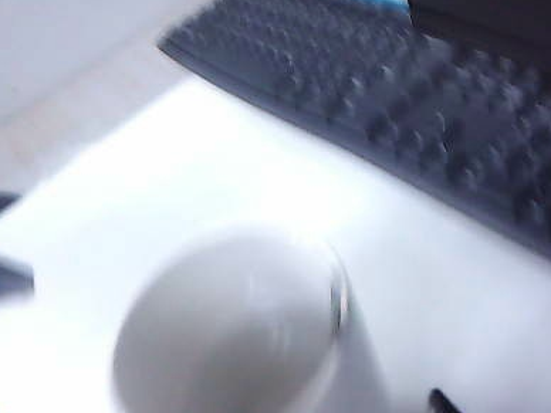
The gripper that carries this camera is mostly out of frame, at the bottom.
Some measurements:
the cup at (235, 351) offset from the jaw tips along pointing direction ... 12 cm.
